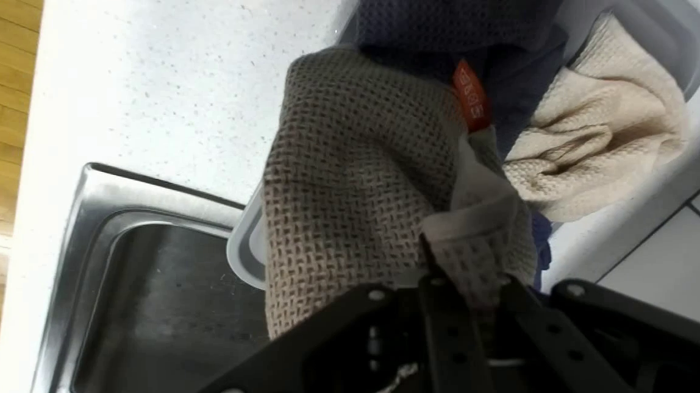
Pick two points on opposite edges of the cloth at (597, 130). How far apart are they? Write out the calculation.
Real size ≈ 11.3 cm
Edges: (547, 90), (650, 173)
Size in pixels = √((650 − 547)² + (173 − 90)²) = 132 px
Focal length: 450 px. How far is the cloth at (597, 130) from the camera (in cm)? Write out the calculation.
Distance from the camera = focal length × real size / size in pixels = 450 × 11.3 / 132 = 38.5 cm
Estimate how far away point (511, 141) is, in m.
0.370
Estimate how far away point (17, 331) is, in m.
0.484
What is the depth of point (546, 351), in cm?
9.0
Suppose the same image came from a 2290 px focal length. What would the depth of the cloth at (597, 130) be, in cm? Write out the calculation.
Distance from the camera = focal length × real size / size in pixels = 2290 × 11.3 / 132 = 196.0 cm
